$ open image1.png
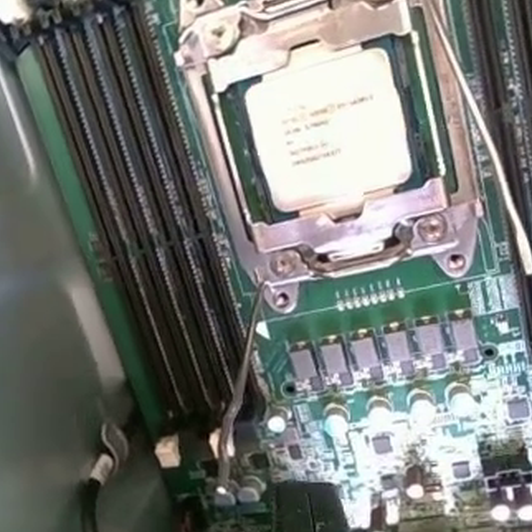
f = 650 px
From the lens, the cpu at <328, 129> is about 187 millimeters away.
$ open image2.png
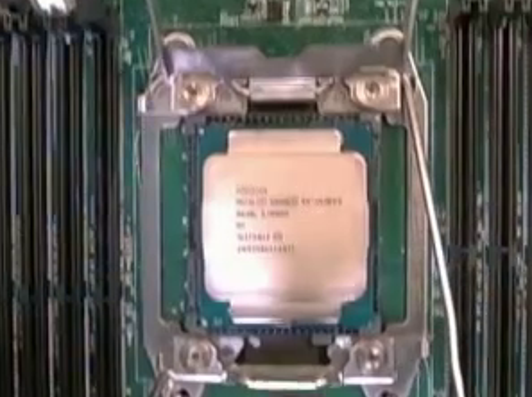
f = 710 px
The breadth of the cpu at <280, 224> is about 44 millimeters.
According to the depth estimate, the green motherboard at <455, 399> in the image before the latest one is 206 millimeters from the camera.
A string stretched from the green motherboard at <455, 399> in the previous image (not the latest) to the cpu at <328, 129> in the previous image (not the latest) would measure 92 millimeters.
